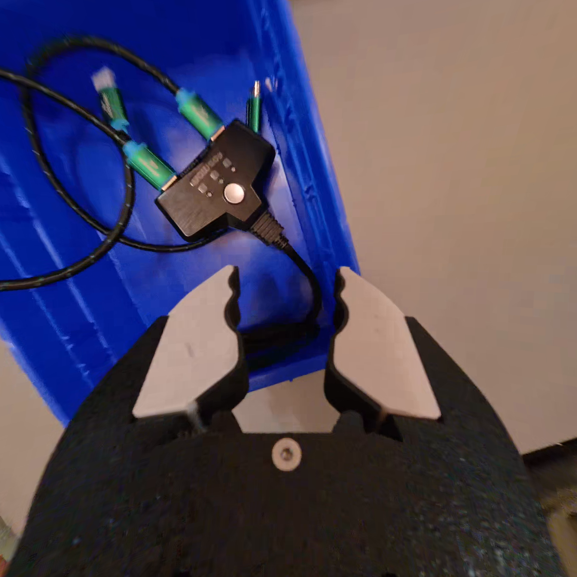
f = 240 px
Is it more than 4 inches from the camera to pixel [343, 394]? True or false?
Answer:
False
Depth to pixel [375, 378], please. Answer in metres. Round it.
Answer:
0.07
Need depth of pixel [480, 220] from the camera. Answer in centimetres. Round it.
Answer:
25
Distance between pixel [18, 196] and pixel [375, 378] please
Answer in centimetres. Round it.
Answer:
25
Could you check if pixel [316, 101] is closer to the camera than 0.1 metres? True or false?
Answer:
False
